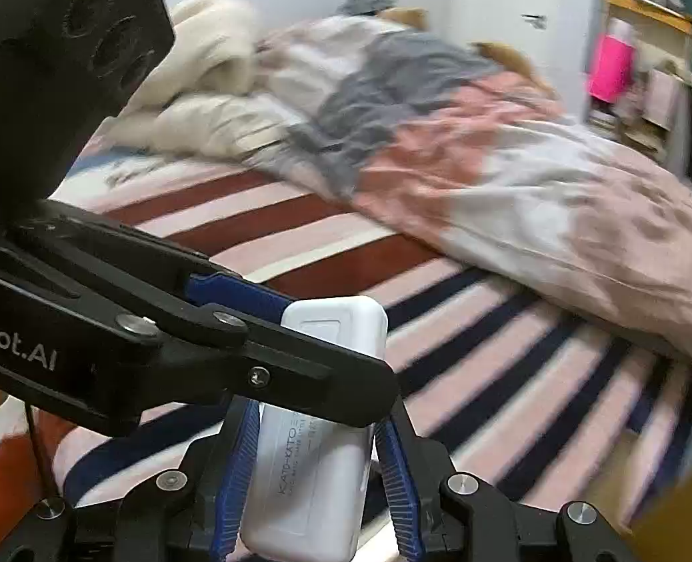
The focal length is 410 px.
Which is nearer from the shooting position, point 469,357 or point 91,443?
point 91,443

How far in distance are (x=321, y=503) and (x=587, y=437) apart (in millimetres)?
341

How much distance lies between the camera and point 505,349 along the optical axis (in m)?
0.412

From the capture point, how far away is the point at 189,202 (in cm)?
57.6

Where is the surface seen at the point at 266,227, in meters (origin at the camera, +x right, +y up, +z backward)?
(-0.105, 0.072, -0.539)

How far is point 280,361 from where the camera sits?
0.250ft

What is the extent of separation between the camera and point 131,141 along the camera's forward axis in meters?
0.711

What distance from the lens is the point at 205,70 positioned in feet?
2.180

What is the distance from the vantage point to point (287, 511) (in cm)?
10.0

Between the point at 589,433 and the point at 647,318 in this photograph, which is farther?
the point at 647,318

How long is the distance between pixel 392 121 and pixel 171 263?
1.811 feet

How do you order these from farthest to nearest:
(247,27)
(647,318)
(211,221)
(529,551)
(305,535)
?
(247,27), (211,221), (647,318), (305,535), (529,551)

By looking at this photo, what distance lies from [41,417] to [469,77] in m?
0.777

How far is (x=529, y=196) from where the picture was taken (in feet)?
1.551

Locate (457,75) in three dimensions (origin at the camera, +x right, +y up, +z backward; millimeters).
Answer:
(200, 358, -635)

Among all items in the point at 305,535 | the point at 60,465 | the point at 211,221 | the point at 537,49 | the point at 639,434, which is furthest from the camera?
the point at 537,49

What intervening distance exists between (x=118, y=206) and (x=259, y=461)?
1.904 ft

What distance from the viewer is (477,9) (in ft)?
8.608

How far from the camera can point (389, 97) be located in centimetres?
66.7

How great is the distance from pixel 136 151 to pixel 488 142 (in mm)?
658

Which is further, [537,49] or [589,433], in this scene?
[537,49]

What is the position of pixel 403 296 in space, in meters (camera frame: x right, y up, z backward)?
(0.065, -0.017, -0.463)

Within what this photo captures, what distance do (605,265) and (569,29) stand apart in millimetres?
2791
